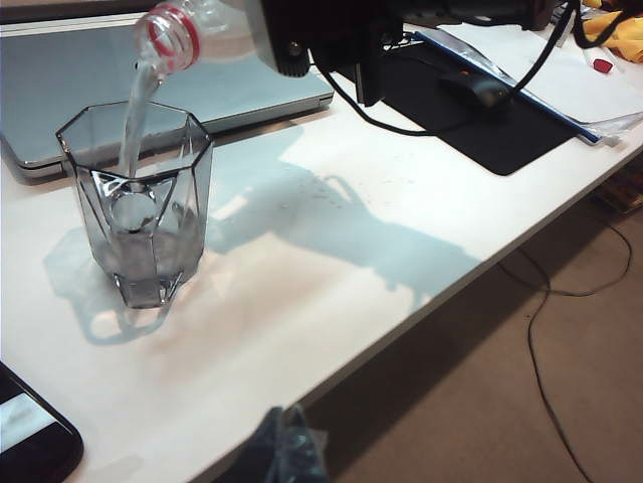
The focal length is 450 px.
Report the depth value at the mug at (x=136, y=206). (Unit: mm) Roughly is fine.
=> 233 millimetres
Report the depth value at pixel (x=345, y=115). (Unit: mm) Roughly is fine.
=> 530 millimetres
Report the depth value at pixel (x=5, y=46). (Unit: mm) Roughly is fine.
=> 457 millimetres
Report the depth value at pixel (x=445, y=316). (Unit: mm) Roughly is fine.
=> 1432 millimetres
